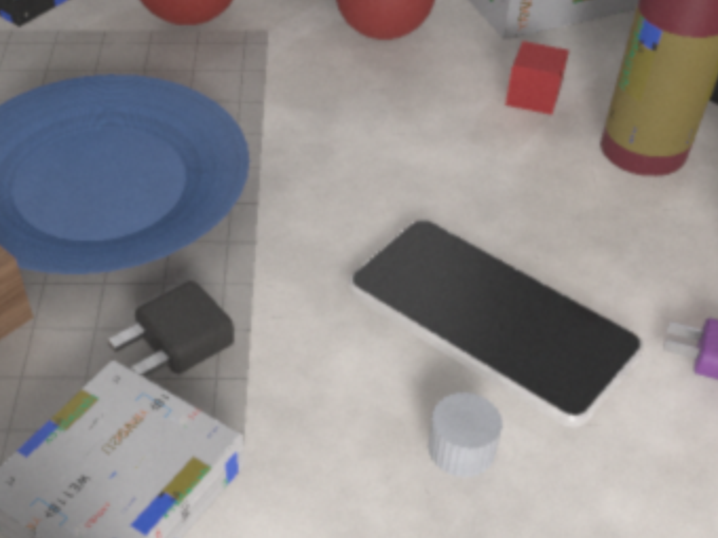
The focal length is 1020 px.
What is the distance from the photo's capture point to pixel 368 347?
0.513 m

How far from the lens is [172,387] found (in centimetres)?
48.9

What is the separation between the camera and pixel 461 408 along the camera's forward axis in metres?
0.459

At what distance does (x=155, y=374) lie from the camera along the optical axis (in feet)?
1.621

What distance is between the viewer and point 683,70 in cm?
56.1

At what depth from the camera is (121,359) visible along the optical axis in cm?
50.0

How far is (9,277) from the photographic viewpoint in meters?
0.490

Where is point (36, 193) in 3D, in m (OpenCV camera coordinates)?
(-0.184, -0.043, 0.579)

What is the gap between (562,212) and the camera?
23.17 inches

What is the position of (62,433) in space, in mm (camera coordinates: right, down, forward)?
(-130, 72, 436)

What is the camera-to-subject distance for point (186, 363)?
1.601ft
